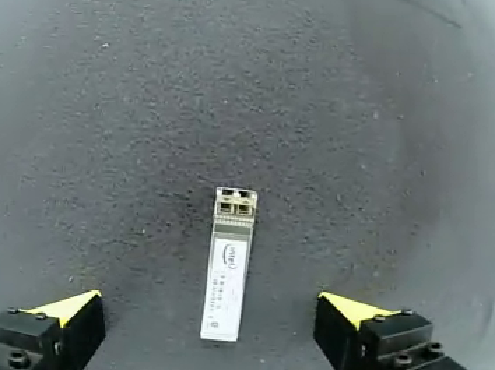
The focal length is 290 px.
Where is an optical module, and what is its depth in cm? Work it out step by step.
Pixel: (225, 264)
Edge pixels: (208, 263), (247, 267)
Span in pixels = sqrt((247 - 208)^2 + (267 - 263)^2) = 39 px
Actual span: about 1.4 cm
Depth = focal length * actual span / span in pixels = 290 * 1.4 / 39 = 10.4 cm
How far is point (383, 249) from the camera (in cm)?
10.5
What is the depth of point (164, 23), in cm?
11.1
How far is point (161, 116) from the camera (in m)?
0.110
